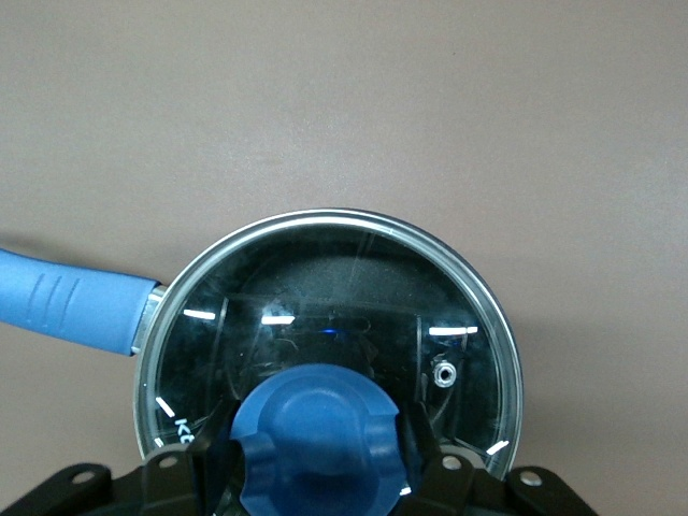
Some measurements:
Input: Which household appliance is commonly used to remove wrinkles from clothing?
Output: An iron
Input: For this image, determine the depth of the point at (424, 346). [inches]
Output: Maybe 7 in.
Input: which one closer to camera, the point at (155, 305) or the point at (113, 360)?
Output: The point at (155, 305) is the nearer one.
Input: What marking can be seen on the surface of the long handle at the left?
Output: Short, slightly curved grooves
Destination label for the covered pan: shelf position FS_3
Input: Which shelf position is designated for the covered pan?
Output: FS_3
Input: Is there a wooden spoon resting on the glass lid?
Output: No, there is not.
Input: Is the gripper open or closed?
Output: The gripper is open, with its fingers apart.
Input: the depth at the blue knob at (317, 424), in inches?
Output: Looks like 5 in.
